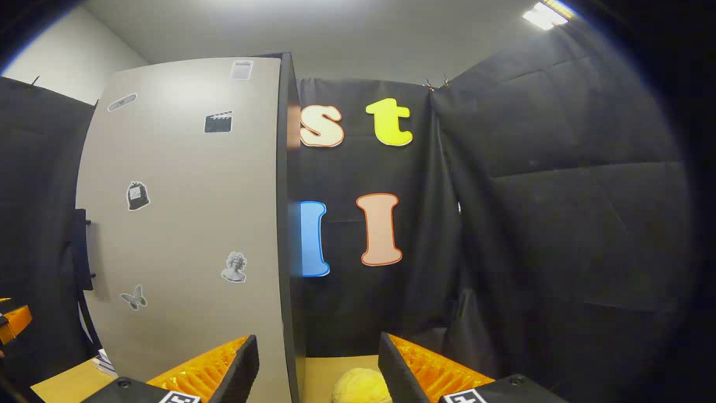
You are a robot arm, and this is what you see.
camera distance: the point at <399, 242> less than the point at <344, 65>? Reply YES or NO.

YES

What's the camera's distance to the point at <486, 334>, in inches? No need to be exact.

The point at <486, 334> sits about 22 inches away.

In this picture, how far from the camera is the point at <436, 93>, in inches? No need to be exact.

I'd say 37 inches.

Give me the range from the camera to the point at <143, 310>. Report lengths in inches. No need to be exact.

Somewhere near 9 inches.

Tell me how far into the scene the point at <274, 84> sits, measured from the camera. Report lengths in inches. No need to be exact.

The depth is 13 inches.

